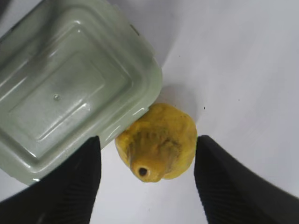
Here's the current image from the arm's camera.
Counting only the direction the gripper points, the lunch box at pixel 70,89 is ahead of the jaw tips by 67 millimeters.
The distance from the fingertips to the pear at pixel 159,140 is 65 millimeters.
To line up with the lunch box at pixel 70,89, the gripper must shift left.
